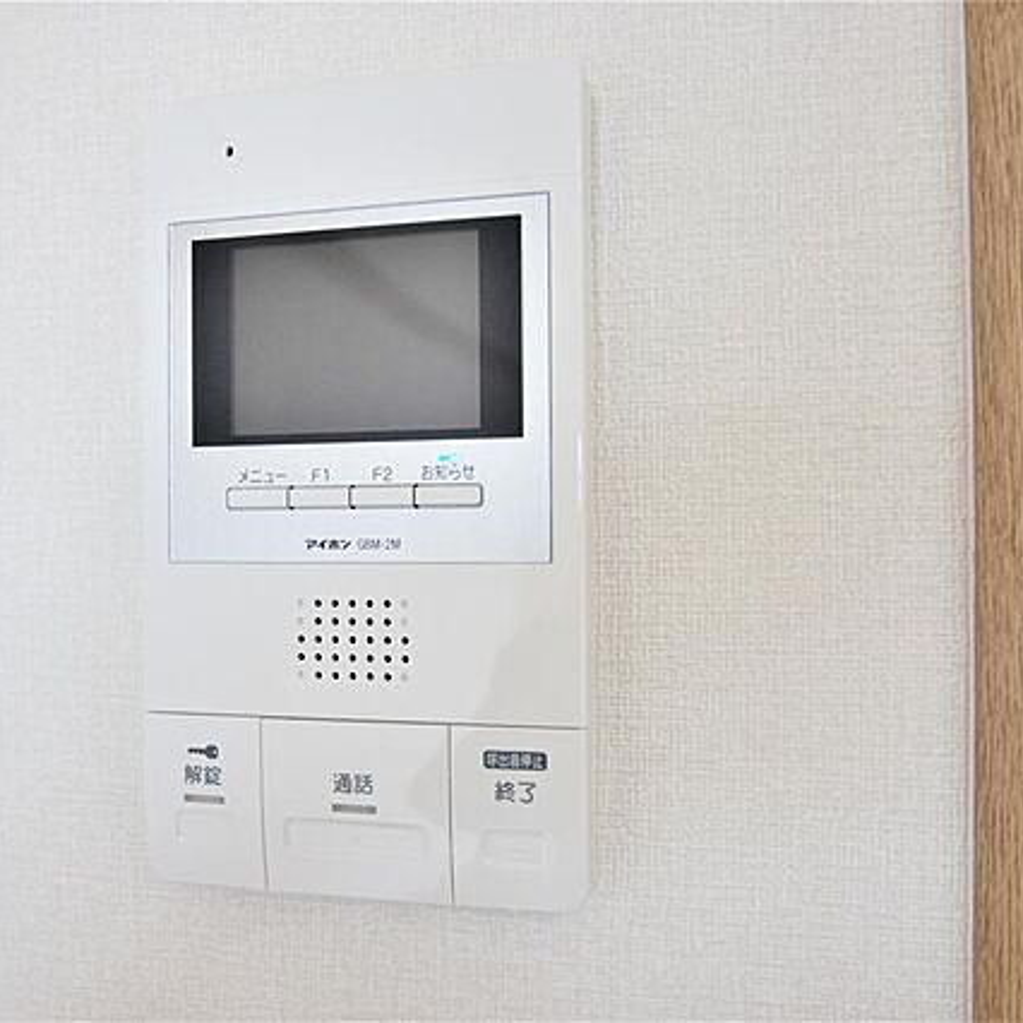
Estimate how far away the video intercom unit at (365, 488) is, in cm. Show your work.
Edge pixels: (365, 82), (371, 900)
Actual size ≈ 23.6 cm
Size in pixels = √((371 - 365)² + (900 - 82)²) = 818 px
Focal length ≈ 1150 px
Distance from the camera = focal length × actual size / size in pixels = 1150 × 23.6 / 818 = 33.2 cm
